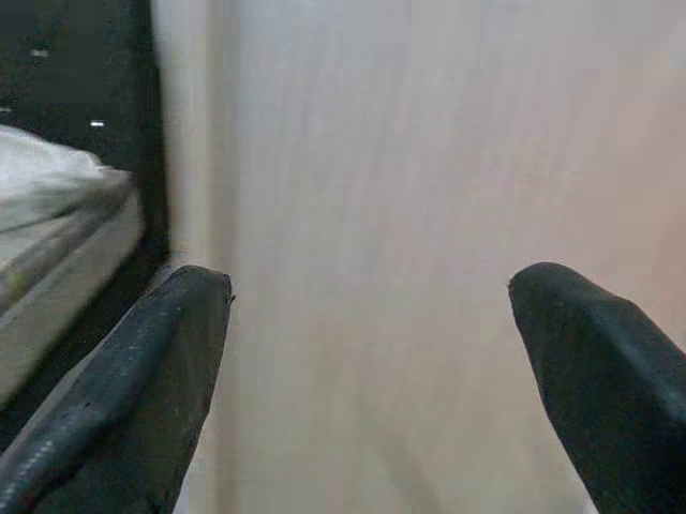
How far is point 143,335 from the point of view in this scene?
0.066 meters

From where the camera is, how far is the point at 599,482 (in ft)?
0.230

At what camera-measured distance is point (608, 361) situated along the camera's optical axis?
6.7 centimetres

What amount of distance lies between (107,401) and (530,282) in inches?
3.22

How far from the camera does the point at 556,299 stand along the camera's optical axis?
82 mm

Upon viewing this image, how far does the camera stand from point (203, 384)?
8.6 centimetres

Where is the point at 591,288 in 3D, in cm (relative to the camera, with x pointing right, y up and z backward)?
(4.6, -0.6, -7.9)

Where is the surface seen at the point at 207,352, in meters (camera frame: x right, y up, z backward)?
(-0.027, -0.020, -0.087)

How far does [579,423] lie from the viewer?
0.245 feet

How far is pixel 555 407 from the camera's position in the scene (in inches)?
3.26

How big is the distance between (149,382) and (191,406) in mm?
19

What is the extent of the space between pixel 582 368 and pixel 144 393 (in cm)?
7.0

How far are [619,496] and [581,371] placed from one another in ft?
0.062

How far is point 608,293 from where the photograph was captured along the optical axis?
0.251 feet

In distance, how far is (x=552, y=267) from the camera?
0.094 m

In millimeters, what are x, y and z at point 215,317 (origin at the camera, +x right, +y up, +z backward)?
(-27, -13, -91)
